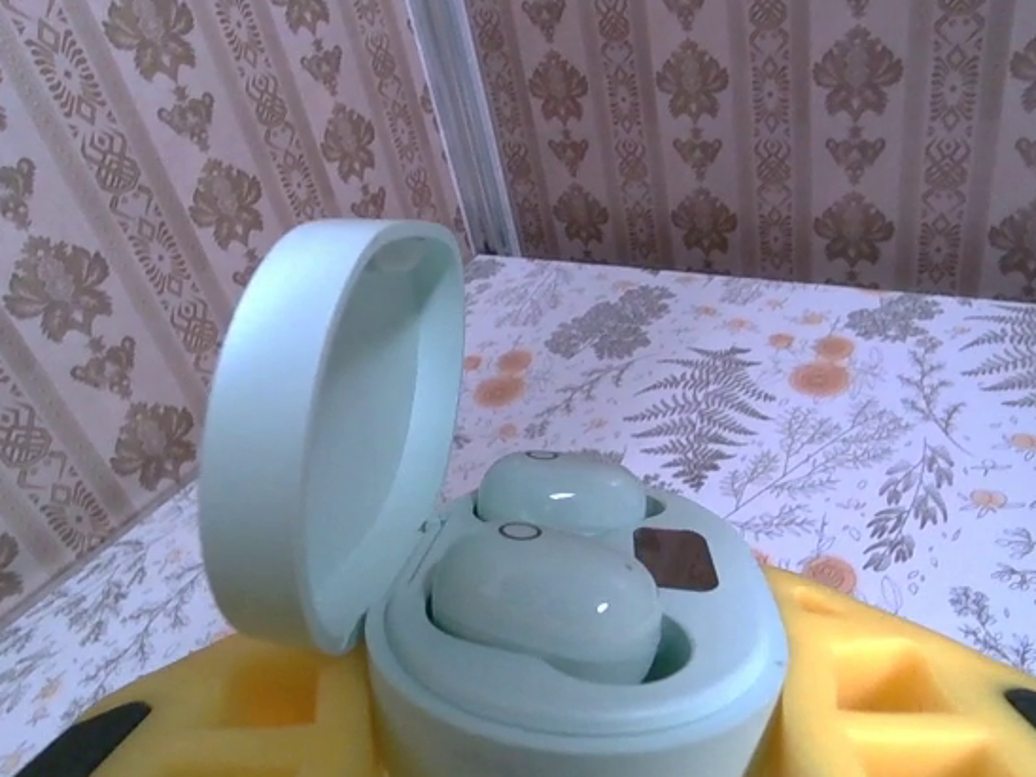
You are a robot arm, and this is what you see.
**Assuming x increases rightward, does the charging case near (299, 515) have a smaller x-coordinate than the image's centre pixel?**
Yes

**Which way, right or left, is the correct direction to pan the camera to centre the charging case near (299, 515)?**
Left

